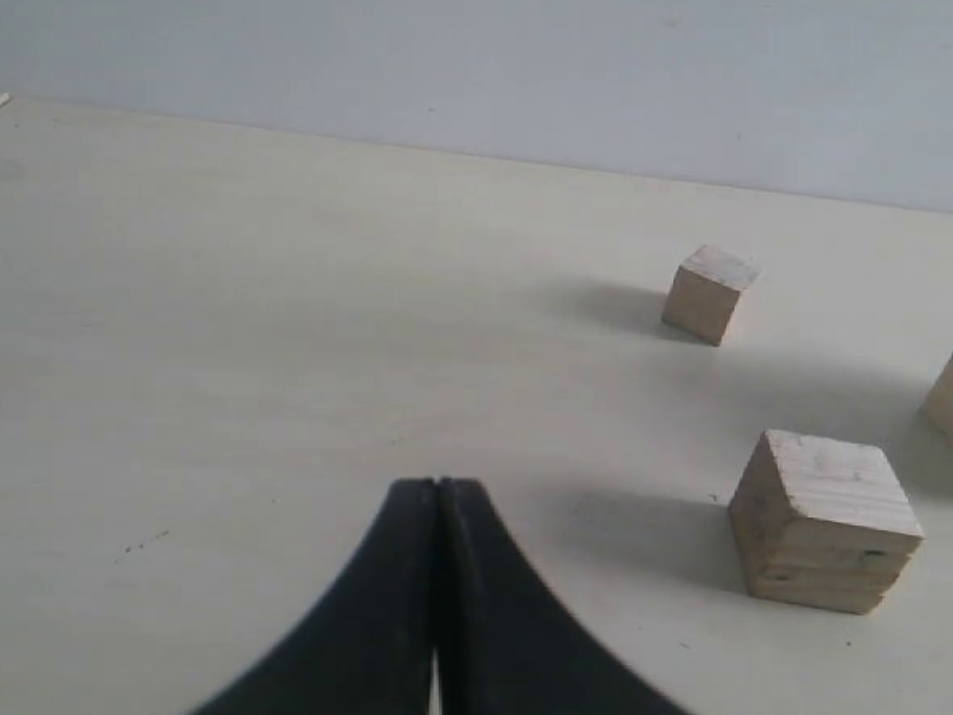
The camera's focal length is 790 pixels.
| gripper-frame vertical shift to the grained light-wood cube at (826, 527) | Down: 10.5 cm |
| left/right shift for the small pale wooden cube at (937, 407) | Right: 27.2 cm |
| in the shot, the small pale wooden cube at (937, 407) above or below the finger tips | Above |
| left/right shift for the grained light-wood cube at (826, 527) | Right: 14.6 cm |
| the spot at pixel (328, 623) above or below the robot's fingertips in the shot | Below |
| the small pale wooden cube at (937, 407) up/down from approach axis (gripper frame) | Down: 12.2 cm |
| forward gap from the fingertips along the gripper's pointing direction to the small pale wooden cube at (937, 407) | 29.2 cm |
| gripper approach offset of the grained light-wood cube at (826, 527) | 15.6 cm |
